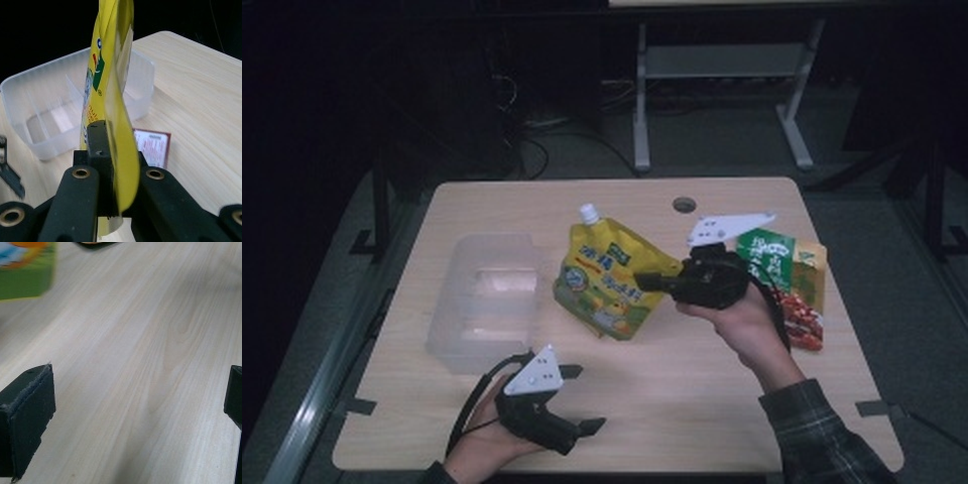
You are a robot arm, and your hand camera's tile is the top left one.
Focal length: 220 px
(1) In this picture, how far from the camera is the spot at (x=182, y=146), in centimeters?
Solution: It's 35.4 centimeters away.
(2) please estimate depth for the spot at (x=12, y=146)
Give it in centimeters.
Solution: 36.8 centimeters, roughly.
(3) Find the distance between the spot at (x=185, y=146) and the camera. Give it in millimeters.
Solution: Estimated at 354 millimeters.
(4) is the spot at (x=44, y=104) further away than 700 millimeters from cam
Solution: No.
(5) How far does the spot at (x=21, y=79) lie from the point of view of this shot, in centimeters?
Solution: Estimated at 37.2 centimeters.
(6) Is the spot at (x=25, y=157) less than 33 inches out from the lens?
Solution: Yes.
